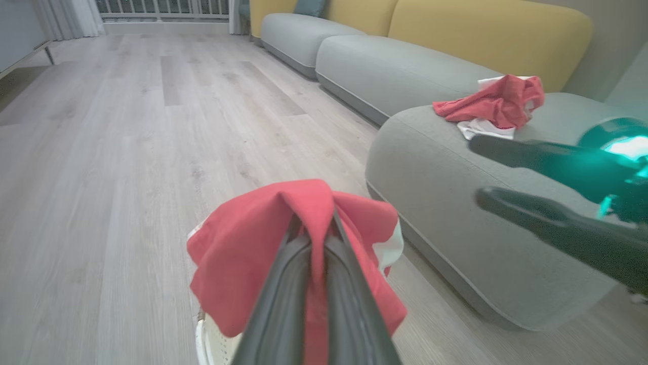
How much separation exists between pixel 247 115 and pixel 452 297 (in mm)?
1272

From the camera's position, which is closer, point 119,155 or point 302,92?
point 119,155

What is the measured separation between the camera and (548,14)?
111.2cm

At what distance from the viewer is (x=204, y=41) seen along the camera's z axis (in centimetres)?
294.5

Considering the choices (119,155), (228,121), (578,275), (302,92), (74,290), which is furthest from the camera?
(302,92)

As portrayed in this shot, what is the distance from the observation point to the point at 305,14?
8.561 feet

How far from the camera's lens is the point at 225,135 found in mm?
1214

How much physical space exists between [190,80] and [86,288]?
1.63 m

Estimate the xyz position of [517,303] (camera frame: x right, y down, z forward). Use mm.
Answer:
(387, 256, 466)

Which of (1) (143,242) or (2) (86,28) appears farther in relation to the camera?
(2) (86,28)

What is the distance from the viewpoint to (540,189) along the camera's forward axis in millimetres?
437

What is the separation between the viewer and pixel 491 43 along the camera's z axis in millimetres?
1328

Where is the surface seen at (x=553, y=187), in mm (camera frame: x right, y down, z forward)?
(420, 25, 431)

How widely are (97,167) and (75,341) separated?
68.4cm

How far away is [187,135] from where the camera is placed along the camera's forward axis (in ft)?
3.88

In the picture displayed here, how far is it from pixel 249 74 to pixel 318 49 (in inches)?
24.17

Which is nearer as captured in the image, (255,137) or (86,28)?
(255,137)

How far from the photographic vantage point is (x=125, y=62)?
204.7 centimetres

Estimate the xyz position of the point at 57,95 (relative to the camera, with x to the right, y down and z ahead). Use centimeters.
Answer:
(-161.1, -48.2, 143.0)

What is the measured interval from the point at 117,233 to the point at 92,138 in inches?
26.80

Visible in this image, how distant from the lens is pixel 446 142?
573 millimetres

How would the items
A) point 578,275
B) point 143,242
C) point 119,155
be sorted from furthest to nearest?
point 119,155, point 143,242, point 578,275

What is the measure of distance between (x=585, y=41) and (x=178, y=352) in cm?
192.2
